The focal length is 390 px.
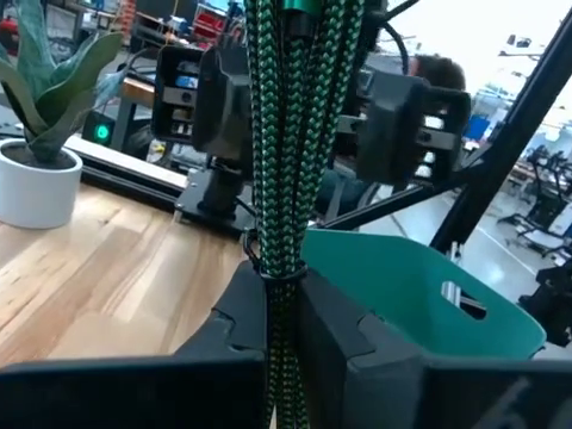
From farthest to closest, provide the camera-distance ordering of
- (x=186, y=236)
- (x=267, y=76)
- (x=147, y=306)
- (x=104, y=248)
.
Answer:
(x=186, y=236) → (x=104, y=248) → (x=147, y=306) → (x=267, y=76)

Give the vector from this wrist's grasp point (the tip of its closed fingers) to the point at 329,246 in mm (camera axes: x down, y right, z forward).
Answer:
(16, 47, 334)

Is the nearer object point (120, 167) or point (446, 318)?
point (446, 318)

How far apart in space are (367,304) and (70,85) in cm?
43.5

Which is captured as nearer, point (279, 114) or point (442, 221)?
point (279, 114)

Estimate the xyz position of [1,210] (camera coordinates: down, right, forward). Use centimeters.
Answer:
(-0.5, -32.4, 41.1)

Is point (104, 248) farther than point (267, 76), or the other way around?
point (104, 248)

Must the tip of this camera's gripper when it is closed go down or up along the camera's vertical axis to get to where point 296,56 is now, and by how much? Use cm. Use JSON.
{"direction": "up", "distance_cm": 5.4}

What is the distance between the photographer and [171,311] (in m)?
0.398

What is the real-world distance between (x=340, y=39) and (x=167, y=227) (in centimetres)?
51.0

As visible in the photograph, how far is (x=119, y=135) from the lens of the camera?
1.629m

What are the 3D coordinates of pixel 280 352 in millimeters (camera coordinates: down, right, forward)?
(33, -2, 94)

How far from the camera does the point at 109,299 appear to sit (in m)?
0.376

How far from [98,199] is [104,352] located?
0.298 meters

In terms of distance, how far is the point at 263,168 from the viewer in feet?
0.291

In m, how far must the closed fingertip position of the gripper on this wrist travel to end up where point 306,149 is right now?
0.041

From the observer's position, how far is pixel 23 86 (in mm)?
365

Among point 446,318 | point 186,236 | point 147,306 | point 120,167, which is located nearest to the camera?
point 147,306

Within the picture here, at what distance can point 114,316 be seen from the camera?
1.178 ft

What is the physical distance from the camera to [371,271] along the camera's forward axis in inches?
19.79

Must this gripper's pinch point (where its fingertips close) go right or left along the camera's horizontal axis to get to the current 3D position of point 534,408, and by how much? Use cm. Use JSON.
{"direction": "right", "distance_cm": 2.3}

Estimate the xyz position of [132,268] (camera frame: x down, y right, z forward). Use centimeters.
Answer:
(6.3, -17.9, 43.7)

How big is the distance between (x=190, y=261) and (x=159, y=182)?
21.2 cm

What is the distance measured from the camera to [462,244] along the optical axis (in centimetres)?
62.9

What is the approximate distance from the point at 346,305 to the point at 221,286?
0.411m

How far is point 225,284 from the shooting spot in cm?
48.3

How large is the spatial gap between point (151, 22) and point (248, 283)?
501.2cm
